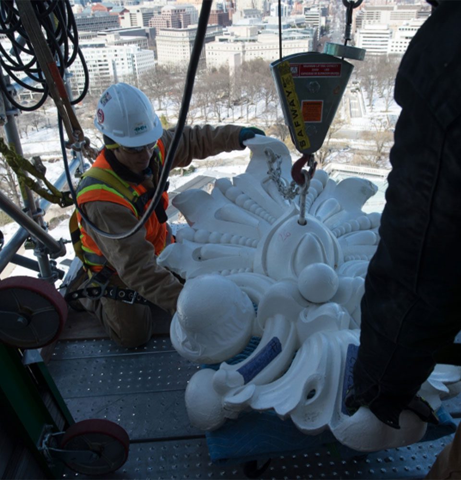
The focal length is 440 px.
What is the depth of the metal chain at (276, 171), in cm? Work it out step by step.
Endpoints: (264, 151), (293, 200)
Real span ≈ 23.2 cm
Span in the image = √((293 - 264)² + (200 - 151)²) = 57 px
Distance = focal length · real span / span in the image = 440 · 23.2 / 57 = 179.1 cm
